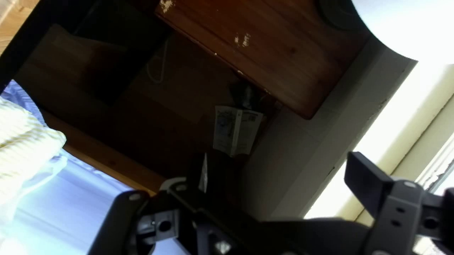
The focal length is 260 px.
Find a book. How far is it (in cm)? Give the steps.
Pixel: (237, 122)
Edges: (231, 156), (239, 109)
Size in the image = sqrt((239 - 231)^2 + (156 - 109)^2) = 48 px
True size: about 21.2 cm
Distance from the camera = focal length * true size / size in the image = 260 * 21.2 / 48 = 114.8 cm
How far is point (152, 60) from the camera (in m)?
1.012
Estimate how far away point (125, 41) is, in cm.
61.7
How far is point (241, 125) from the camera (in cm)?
111.6
